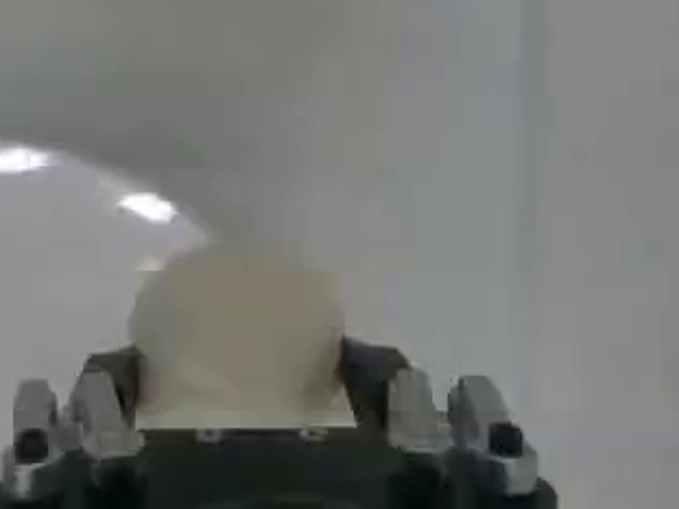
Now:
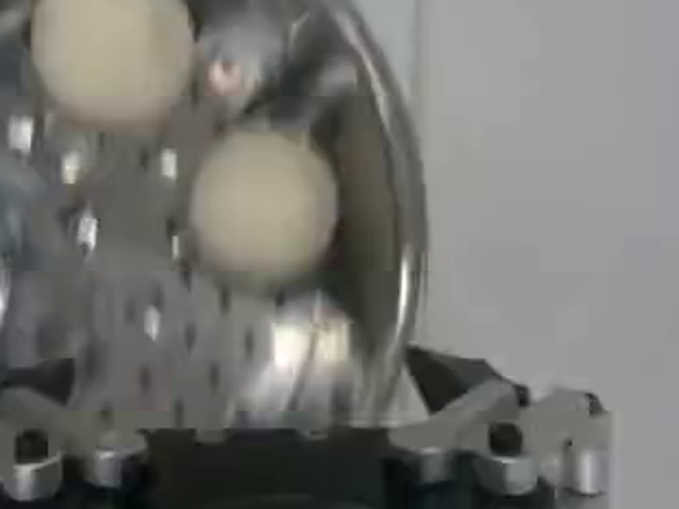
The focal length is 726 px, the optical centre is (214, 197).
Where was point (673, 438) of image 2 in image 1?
out of view
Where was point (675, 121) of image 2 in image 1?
out of view
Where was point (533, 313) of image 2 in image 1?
out of view
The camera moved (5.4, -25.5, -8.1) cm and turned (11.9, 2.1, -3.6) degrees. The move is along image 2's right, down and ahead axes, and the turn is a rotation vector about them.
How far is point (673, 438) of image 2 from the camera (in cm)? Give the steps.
In image 1: out of view, so can't triangulate
Estimated depth ≈ 43.1 cm
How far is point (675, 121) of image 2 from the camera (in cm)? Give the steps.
In image 1: out of view, so can't triangulate
Estimated depth ≈ 45.9 cm
